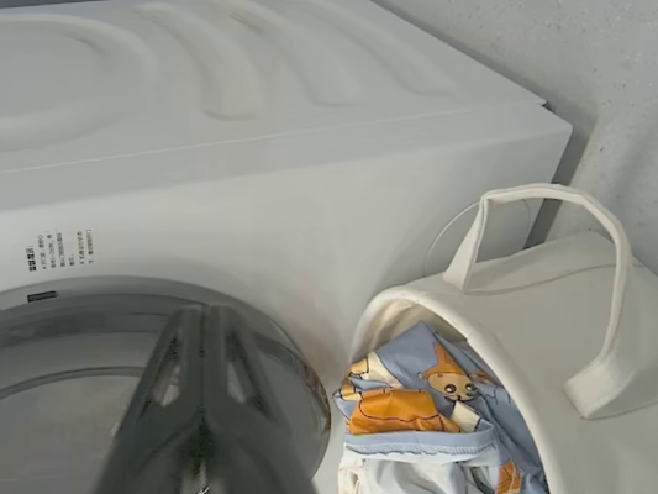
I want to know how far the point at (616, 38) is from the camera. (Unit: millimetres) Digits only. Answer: 369
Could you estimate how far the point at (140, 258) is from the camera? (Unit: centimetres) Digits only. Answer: 30.5
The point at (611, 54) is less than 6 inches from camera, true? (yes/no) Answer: No.
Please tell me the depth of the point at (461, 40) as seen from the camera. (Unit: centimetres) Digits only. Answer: 47.8
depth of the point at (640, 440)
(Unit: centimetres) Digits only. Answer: 29.2
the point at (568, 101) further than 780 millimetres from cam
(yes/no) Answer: No.
